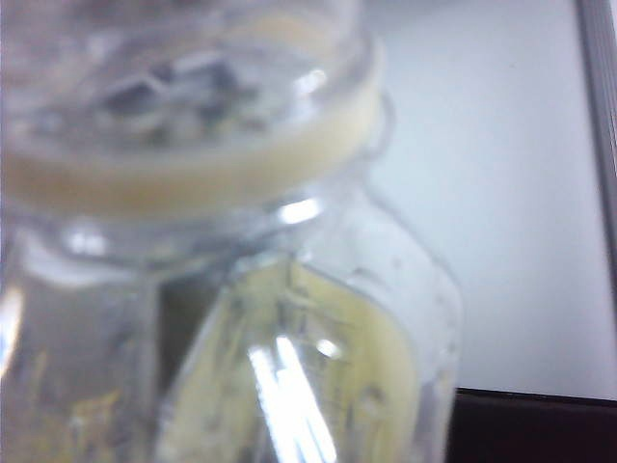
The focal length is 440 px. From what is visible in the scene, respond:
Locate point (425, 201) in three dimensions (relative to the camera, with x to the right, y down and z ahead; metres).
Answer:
(0.090, -0.023, 0.353)

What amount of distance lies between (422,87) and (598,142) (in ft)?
0.48

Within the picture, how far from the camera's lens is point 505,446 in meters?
0.18

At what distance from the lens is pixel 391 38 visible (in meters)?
0.40

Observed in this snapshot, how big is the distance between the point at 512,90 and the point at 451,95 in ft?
0.17

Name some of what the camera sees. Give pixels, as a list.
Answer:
- bottle [242, 288]

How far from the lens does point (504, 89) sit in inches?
14.79

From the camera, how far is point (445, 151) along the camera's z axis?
0.36 meters

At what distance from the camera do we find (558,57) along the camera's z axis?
379 millimetres

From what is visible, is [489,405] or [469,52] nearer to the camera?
[489,405]

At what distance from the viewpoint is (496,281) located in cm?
32.8

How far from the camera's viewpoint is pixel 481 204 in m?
0.35

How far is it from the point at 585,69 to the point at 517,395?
0.31m

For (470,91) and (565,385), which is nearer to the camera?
(565,385)

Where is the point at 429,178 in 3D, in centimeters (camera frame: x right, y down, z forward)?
(9.4, -4.2, 35.9)

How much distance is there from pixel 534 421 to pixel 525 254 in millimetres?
173

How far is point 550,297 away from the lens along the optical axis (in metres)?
0.32

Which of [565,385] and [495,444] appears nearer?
[495,444]
